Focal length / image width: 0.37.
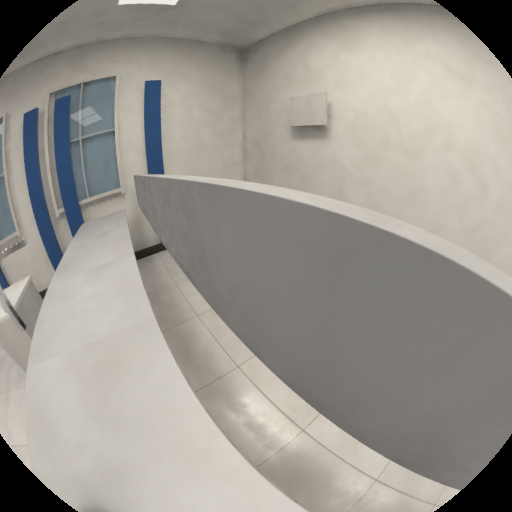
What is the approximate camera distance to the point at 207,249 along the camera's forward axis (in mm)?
416

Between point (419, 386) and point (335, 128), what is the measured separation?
2.219 metres

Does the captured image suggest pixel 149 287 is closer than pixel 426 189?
No

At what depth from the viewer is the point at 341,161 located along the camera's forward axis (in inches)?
67.08

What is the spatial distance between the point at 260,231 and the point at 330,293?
4.63 inches

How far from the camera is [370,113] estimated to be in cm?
121.3

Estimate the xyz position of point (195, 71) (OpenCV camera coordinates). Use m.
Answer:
(-0.886, -2.701, 1.695)

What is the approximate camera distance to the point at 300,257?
20.3 centimetres

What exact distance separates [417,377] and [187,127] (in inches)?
118.76

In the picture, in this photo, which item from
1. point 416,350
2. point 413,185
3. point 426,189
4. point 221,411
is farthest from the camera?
point 413,185

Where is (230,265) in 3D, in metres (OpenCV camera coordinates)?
(-0.047, 0.018, 0.348)

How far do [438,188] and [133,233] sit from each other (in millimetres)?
3561

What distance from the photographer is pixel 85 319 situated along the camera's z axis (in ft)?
1.490

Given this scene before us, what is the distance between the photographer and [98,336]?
409 millimetres

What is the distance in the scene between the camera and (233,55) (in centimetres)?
182.1

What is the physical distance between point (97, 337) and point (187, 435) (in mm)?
416

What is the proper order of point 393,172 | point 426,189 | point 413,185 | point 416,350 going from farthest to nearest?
point 393,172, point 413,185, point 426,189, point 416,350

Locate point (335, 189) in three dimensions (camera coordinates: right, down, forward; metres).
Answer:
(0.895, -0.749, 1.898)

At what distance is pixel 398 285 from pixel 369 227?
54mm

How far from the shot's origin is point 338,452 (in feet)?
1.766

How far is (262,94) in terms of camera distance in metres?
2.055

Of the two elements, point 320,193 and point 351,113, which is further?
point 320,193

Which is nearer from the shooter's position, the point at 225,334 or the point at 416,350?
the point at 416,350
